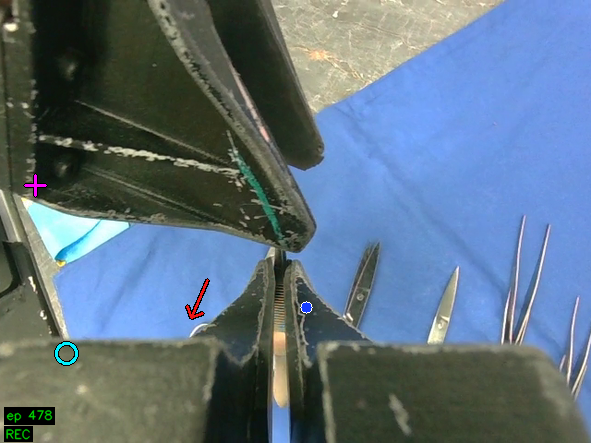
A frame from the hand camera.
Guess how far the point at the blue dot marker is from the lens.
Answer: 3.8 inches
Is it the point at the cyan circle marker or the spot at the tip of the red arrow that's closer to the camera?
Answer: The point at the cyan circle marker
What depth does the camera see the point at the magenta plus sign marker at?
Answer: 3.9 inches
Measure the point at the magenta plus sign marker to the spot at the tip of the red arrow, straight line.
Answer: 9.2 inches
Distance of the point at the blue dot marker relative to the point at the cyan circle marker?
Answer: 2.7 inches
